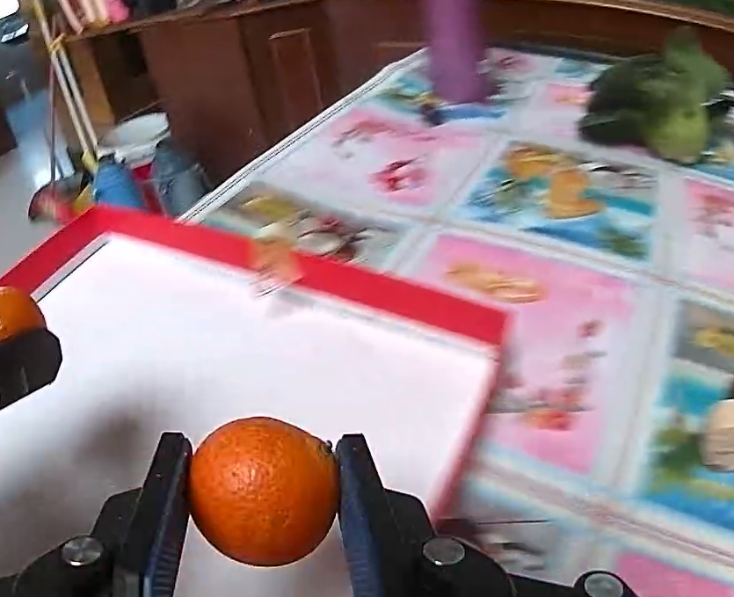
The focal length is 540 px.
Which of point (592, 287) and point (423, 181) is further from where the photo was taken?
point (423, 181)

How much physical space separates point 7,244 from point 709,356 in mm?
2411

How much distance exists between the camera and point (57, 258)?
29.5cm

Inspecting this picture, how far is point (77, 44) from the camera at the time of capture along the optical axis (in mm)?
1667

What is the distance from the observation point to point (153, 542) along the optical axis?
0.076 m

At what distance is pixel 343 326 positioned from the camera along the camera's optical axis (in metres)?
0.263

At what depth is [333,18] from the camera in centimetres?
134.8

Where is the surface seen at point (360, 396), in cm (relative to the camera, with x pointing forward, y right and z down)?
(23.0, -0.2, 4.2)

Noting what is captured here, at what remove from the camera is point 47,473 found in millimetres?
195

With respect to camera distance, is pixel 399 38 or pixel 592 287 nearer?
pixel 592 287

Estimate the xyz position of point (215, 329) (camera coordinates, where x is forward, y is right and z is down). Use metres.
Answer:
(0.264, -0.076, 0.015)

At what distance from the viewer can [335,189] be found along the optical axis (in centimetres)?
37.9

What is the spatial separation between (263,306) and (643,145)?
34.0 cm

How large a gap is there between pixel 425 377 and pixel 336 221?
0.148 m

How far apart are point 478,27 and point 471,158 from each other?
0.158m

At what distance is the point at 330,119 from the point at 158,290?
243 millimetres

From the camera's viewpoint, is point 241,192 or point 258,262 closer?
point 258,262

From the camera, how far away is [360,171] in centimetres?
40.0

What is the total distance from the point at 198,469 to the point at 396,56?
1425mm

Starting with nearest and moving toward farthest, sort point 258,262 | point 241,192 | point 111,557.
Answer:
point 111,557, point 258,262, point 241,192

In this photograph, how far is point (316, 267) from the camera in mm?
263

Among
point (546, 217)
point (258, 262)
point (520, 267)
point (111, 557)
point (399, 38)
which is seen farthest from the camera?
point (399, 38)

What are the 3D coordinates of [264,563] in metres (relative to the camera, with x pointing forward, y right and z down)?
(0.102, -0.020, 0.056)
